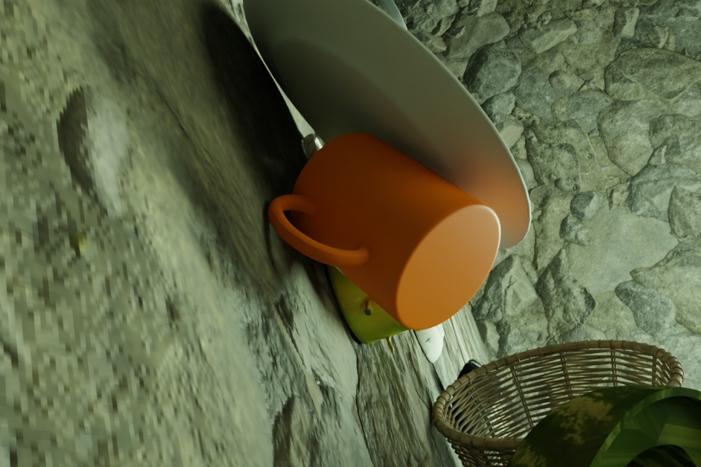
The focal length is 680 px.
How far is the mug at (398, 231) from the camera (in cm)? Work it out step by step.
Edge pixels: (305, 165), (479, 289)
True size ≈ 11.8 cm
Size in the image = √((479 − 305)² + (289 − 165)²) = 214 px
Distance = focal length × true size / size in the image = 680 × 11.8 / 214 = 37.5 cm
